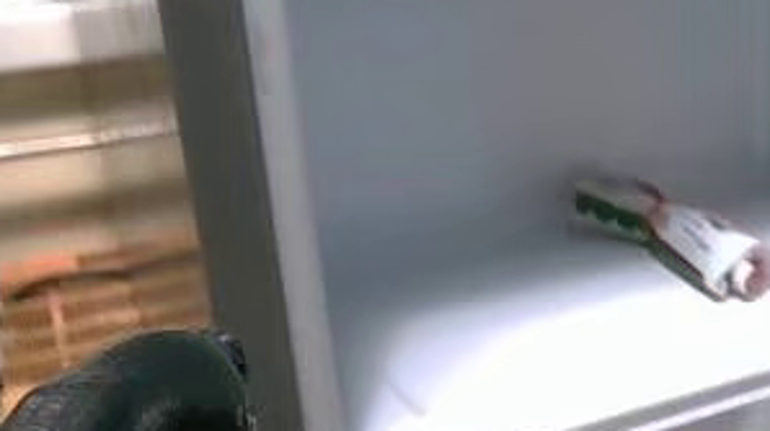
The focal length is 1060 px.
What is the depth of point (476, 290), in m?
0.509
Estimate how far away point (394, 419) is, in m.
0.404
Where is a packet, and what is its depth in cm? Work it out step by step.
Pixel: (680, 238)
Opposite edges: (660, 262), (694, 207)
Size in pixels = √((694 - 660)² + (262 - 207)²) = 65 px
Physical size ≈ 3.1 cm
Depth = focal length × physical size / size in pixels = 1060 × 3.1 / 65 = 50.6 cm
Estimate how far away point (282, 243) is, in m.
0.321
